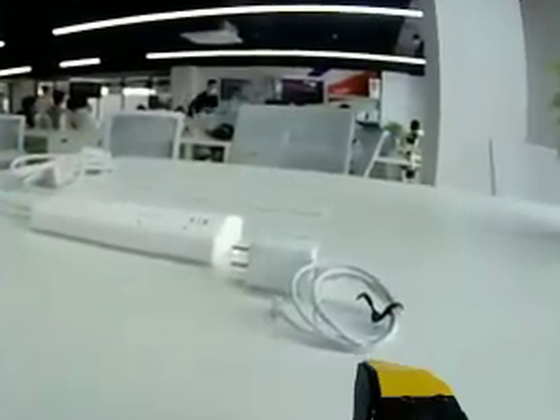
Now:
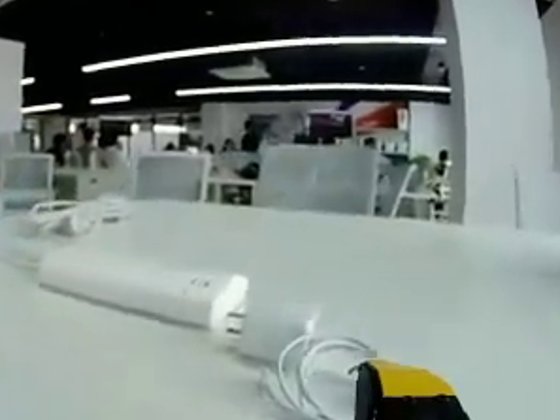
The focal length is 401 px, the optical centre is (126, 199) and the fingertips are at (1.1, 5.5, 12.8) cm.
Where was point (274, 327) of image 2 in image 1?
[277, 260]
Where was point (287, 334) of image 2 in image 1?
[291, 265]
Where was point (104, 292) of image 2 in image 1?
[100, 234]
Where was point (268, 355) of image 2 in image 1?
[275, 285]
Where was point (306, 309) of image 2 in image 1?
[306, 244]
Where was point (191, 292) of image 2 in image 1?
[191, 230]
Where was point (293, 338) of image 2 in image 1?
[298, 267]
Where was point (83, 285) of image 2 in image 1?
[78, 228]
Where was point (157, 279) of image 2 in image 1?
[154, 220]
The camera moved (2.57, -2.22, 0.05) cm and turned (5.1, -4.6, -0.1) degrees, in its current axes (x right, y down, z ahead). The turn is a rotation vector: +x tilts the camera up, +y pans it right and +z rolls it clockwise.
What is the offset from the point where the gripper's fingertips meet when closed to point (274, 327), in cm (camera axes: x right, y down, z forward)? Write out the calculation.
Match in image 1: (277, 260)
Lens distortion: significant, but it mostly cancels in the depth
With the camera's turn undone = (277, 260) rotated by (-5.1, 4.6, 0.1) degrees = (318, 300)
Disparity in x = 318 − 274 = 44 px
Pixels from centre = 318 − 126 = 192 px
Depth = (focal length × move right − pixels from centre × move ahead) / disparity = (401 × 2.57 − 192 × 0.05) / 44 = (1030.57 − 9.6) / 44 = 1020.97 / 44 = 23.2 cm
Right of the camera ≈ 9.4 cm
Down from the camera ≈ 8.1 cm
From the fingertips = (right, down, depth) − fingertips = (9.4, 8.1, 23.2) − (1.1, 5.5, 12.8) = (8.3, 2.6, 10.4) cm
Would closing now pinch that exact spot? no
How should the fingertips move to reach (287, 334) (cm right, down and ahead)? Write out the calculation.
Match in image 1: (291, 265)
Lens distortion: too large to triangulate
Depth by eye ≈ 23.2 cm
Right of the camera ≈ 10.4 cm
Down from the camera ≈ 8.7 cm
From the fingertips = (right, down, depth) − fingertips = (10.4, 8.7, 23.2) − (1.1, 5.5, 12.8) = (9.3, 3.2, 10.4) cm
Would closing now pinch that exact spot? no
